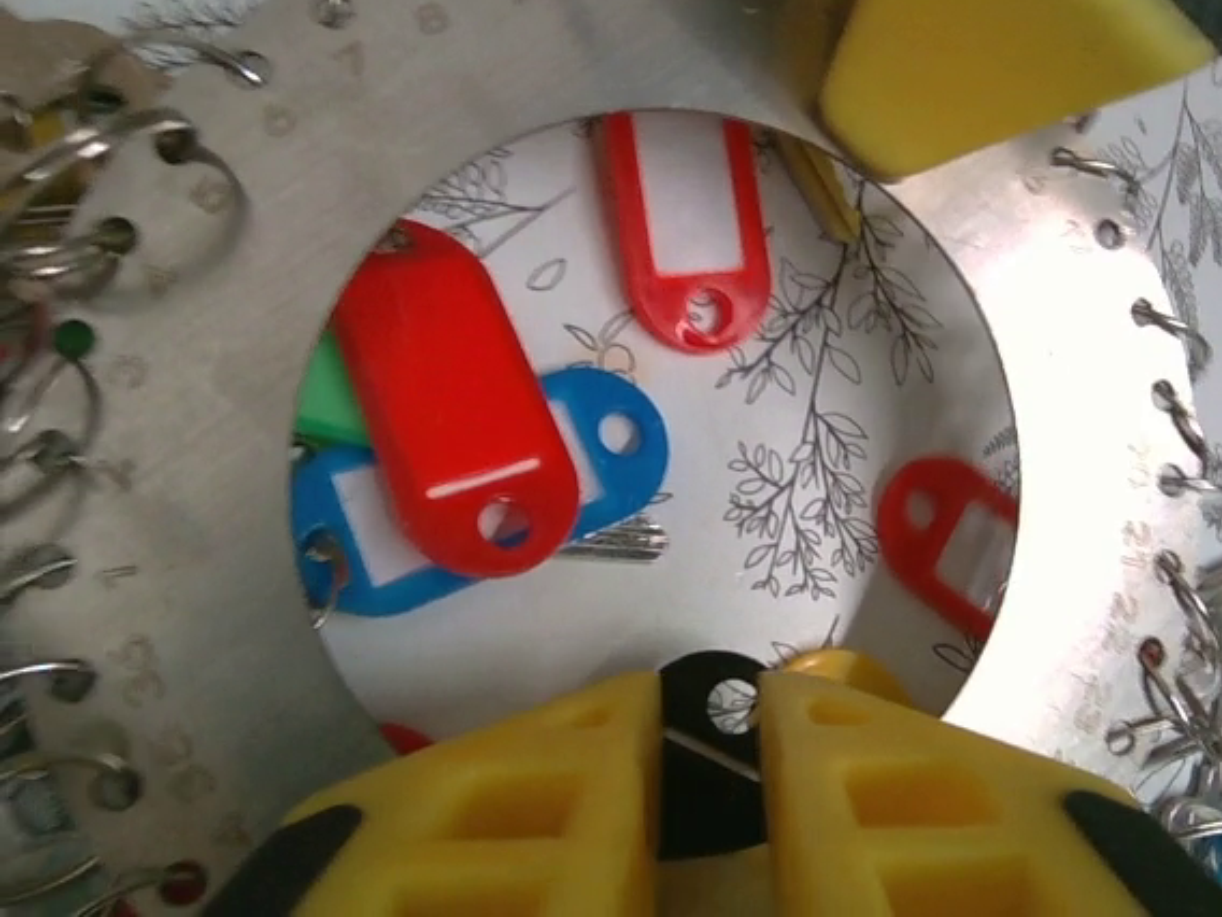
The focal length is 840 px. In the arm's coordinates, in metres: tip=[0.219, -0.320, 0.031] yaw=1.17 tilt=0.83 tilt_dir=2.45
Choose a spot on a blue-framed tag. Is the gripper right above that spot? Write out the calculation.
Blue-framed tag: pixel (592, 453)
Where the gripper would land: (685, 707)
Gap right in the picture ~ -0.012 m
Gap up in the picture ~ 0.032 m
Picture right, in the arm's axes = (cos(yaw), sin(yaw)) = (cos(1.17), sin(1.17)) = (0.390, 0.921)
Picture up, in the arm's axes = (-sin(yaw), cos(yaw)) = (-0.921, 0.390)
Move = gap right * picture right + gap up * picture up = -0.012 * (0.390, 0.921) + 0.032 * (-0.921, 0.390) = (-0.034, 0.001) m
Target = tip + move = (0.219, -0.320) + (-0.034, 0.001) = (0.185, -0.319) m
Distance to move = sqrt((-0.034)**2 + 0.001**2) = 0.034 m
Lined up (within 0.02 m)? 0.034 >= 0.02, so no
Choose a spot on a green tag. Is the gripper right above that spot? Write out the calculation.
Green tag: pixel (330, 390)
Where the gripper would land: (685, 707)
Gap right in the picture ~ -0.044 m
Gap up in the picture ~ 0.035 m
Picture right, in the arm's axes = (cos(yaw), sin(yaw)) = (cos(1.17), sin(1.17)) = (0.390, 0.921)
Picture up, in the arm's axes = (-sin(yaw), cos(yaw)) = (-0.921, 0.390)
Move = gap right * picture right + gap up * picture up = -0.044 * (0.390, 0.921) + 0.035 * (-0.921, 0.390) = (-0.049, -0.027) m
Target = tip + move = (0.219, -0.320) + (-0.049, -0.027) = (0.170, -0.347) m
Distance to move = sqrt((-0.049)**2 + (-0.027)**2) = 0.056 m
Lined up (within 0.02 m)? 0.056 >= 0.02, so no
